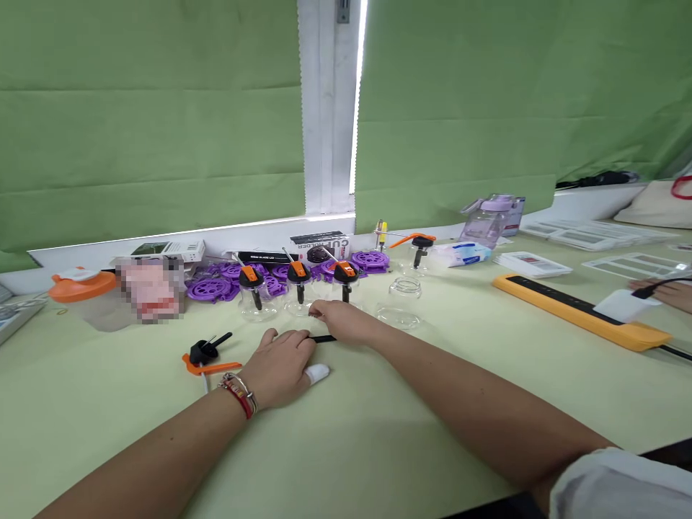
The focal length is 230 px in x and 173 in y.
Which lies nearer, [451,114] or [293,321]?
[293,321]

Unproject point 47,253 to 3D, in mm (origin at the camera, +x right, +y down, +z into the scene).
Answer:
(-715, -19, 411)

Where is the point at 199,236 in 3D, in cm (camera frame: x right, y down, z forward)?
(-36.6, -7.7, 51.4)

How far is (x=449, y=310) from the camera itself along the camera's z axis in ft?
1.59

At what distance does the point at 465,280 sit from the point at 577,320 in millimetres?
183

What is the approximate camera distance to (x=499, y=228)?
75.9cm

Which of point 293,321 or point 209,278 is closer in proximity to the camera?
point 293,321

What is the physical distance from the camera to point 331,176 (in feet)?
2.12

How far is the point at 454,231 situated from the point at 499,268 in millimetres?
289

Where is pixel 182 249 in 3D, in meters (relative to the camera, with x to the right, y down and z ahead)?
(-0.370, -0.031, 0.458)

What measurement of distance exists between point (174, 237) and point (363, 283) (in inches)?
19.04

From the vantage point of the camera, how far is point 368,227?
0.71 m

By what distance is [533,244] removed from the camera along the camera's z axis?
33.36 inches

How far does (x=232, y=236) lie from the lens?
1.854 feet

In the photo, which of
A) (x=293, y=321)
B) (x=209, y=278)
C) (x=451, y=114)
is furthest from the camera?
(x=451, y=114)

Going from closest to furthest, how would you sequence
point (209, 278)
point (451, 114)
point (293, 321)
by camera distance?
1. point (293, 321)
2. point (209, 278)
3. point (451, 114)

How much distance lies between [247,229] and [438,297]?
0.49 metres

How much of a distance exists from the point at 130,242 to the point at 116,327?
26.4 centimetres

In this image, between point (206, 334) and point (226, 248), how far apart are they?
301 mm

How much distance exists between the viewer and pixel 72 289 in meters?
0.29

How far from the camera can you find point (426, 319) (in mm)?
460

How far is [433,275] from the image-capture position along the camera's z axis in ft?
2.06
